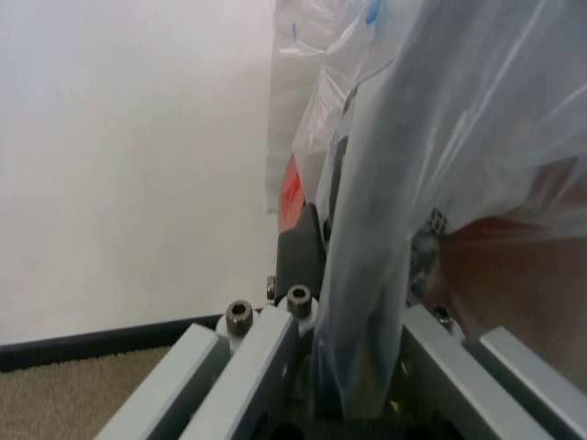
Ranking the spot at pixel <96, 51> and the spot at pixel <16, 233> by depth, the farther comes out as the spot at pixel <16, 233>.
Ranking the spot at pixel <276, 336> and the spot at pixel <111, 214> by depth, the farther comes out as the spot at pixel <111, 214>.
Ranking the spot at pixel <59, 328> and the spot at pixel <156, 389> by depth, the farther comes out as the spot at pixel <59, 328>.
The spot at pixel <143, 300> has a depth from the camera of 0.537m.
The real-world distance between the spot at pixel <111, 214> and the spot at pixel <276, 336> is approximately 0.447m.
Taking depth into account, the spot at pixel <16, 233> and the spot at pixel <156, 389> are 0.515m apart.
